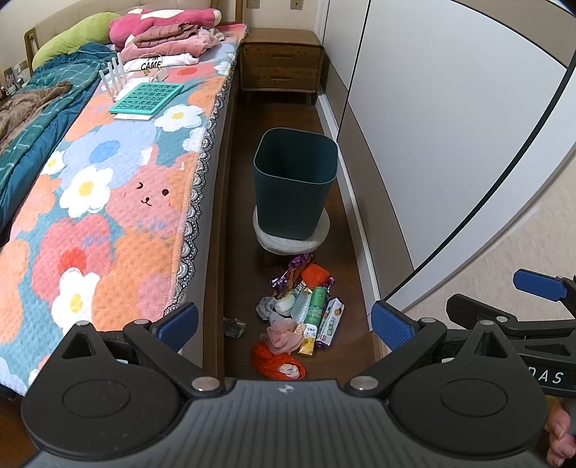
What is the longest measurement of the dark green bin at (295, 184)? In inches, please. 13.3 inches
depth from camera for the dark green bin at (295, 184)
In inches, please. 25.7 inches
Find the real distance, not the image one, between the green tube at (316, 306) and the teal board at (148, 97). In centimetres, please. 93.9 centimetres
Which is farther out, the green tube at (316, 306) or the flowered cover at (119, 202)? the green tube
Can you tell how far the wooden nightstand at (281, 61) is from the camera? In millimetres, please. 1335 millimetres
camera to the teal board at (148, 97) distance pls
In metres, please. 0.763 metres
